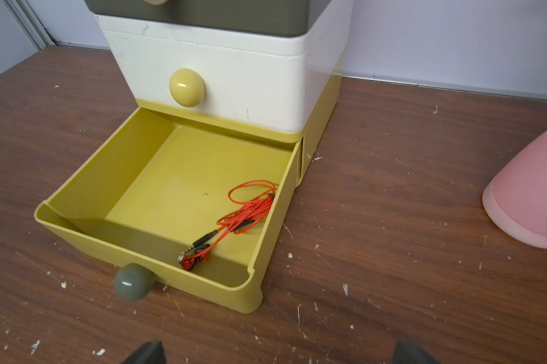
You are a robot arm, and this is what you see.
Quick check: width of the yellow knob at <187, 87>?
Answer: approx. 2.9 centimetres
In this image, which is closer: the yellow knob at <187, 87> or the yellow drawer at <144, 198>?
Answer: the yellow knob
